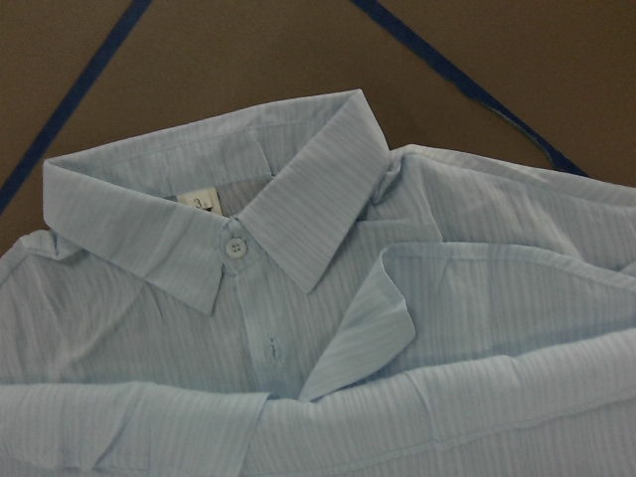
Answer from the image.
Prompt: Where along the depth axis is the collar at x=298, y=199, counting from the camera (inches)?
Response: 11.1 in.

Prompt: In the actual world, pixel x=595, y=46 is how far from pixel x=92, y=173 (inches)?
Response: 12.3 in.

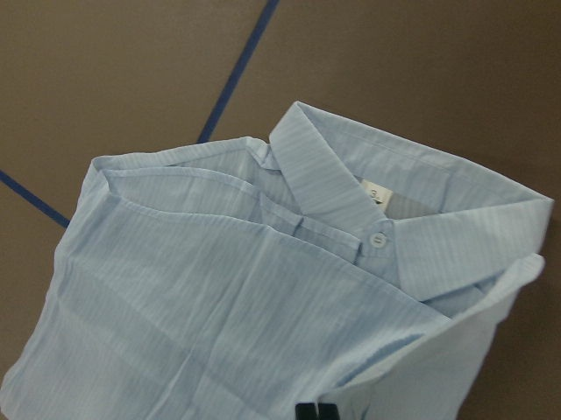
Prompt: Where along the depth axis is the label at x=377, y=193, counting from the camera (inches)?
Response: 12.3 in.

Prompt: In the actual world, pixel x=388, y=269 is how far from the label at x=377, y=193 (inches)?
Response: 2.3 in.

